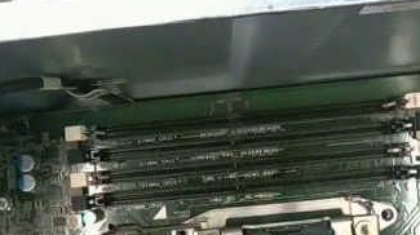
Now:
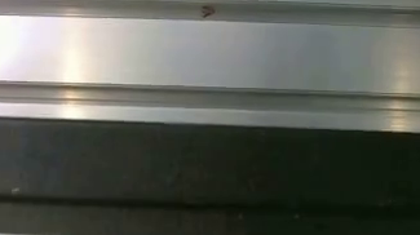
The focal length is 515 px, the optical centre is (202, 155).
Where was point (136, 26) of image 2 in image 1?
out of view
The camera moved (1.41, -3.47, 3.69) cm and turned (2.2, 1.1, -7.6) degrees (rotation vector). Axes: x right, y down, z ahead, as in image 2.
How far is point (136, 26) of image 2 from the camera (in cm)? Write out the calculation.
Same point in image 1: out of view, so can't triangulate
Depth by eye ≈ 23.6 cm
